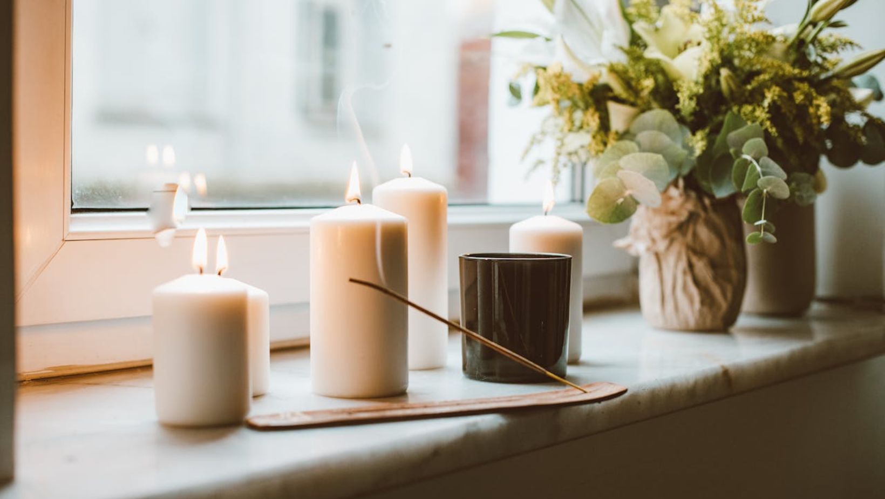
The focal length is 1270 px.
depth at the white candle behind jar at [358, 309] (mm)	831
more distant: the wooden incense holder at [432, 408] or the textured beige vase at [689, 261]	textured beige vase
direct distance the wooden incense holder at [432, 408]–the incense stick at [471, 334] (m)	0.078
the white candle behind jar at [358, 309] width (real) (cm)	6.3
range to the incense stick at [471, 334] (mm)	856
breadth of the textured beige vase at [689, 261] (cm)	9.5
